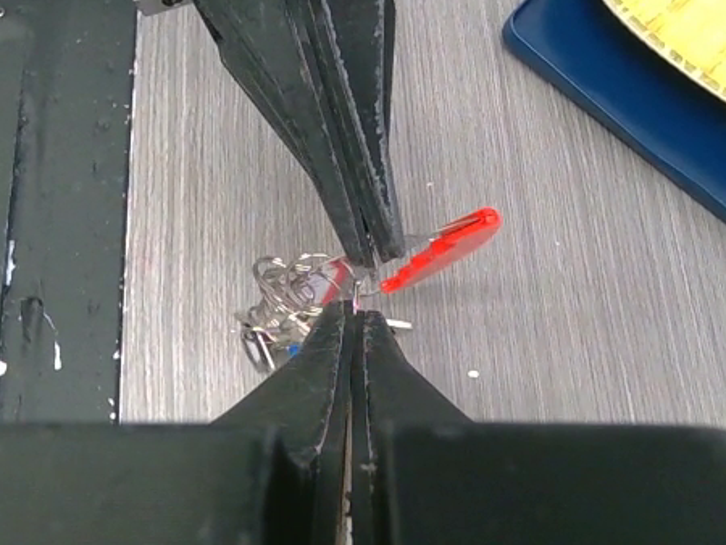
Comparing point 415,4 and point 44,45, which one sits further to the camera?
point 415,4

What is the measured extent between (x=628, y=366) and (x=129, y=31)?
355 millimetres

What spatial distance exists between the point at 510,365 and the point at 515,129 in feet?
0.480

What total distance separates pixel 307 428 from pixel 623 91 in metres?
0.399

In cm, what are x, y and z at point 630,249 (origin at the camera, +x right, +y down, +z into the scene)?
(16.3, -1.4, 38.4)

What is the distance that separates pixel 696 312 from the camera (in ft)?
1.249

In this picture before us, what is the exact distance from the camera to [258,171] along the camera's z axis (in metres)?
0.363

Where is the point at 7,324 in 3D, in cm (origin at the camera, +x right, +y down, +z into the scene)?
(-18.3, 2.7, 32.5)

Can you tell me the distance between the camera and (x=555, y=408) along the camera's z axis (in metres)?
0.355

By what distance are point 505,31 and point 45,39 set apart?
0.916ft

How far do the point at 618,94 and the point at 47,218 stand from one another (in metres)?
0.356

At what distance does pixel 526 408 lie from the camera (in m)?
0.353

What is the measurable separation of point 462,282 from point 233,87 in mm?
178

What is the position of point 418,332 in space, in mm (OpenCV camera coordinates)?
(31, 33, 355)

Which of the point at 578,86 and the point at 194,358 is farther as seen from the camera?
the point at 578,86

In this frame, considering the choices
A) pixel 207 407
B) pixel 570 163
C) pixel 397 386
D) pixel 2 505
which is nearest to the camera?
pixel 2 505

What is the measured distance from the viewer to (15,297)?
32.8 cm

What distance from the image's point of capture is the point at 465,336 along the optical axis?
0.358 m

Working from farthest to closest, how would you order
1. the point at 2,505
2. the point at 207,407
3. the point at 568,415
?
the point at 568,415
the point at 207,407
the point at 2,505

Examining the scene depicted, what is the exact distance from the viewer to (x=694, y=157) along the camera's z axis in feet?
1.324

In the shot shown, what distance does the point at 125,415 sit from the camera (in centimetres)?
32.4

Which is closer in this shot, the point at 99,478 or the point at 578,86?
the point at 99,478

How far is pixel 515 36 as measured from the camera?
15.39 inches
